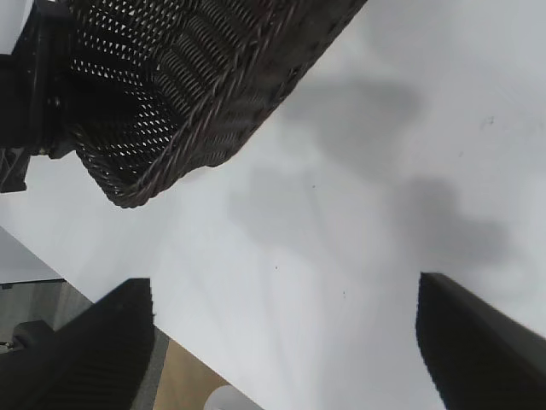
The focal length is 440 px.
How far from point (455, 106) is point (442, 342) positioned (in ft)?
0.691

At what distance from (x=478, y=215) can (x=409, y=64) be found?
0.111m

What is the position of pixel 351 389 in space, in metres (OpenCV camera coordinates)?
(0.050, 0.129, 0.295)

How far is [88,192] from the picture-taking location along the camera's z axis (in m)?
0.489

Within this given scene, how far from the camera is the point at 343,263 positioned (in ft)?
1.009

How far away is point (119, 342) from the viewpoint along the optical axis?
99mm

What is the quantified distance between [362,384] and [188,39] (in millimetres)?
294

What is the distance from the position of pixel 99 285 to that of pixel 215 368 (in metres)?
0.174

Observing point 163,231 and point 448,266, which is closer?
point 448,266

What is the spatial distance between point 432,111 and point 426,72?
27 millimetres

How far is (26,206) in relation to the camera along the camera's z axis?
560mm

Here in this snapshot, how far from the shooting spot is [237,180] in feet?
1.215

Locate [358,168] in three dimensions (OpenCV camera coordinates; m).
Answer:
(0.059, -0.019, 0.311)

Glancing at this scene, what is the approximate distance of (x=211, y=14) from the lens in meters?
0.358

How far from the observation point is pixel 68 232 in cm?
50.1

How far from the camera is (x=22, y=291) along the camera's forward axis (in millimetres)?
1833

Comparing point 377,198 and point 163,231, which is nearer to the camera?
point 377,198

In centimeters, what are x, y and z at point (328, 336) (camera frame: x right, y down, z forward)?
(3.7, 9.8, 30.7)

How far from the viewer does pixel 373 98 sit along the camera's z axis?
312 millimetres

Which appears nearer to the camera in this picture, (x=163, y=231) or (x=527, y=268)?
(x=527, y=268)

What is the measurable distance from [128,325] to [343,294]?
22.1 cm
